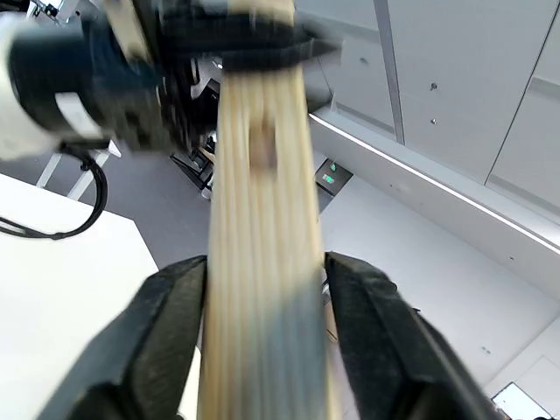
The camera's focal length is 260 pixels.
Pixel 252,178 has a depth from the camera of 10.7 cm.
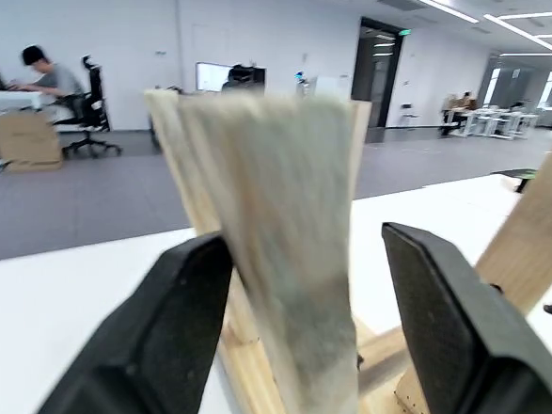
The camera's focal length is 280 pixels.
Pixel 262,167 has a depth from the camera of 6.5 cm.
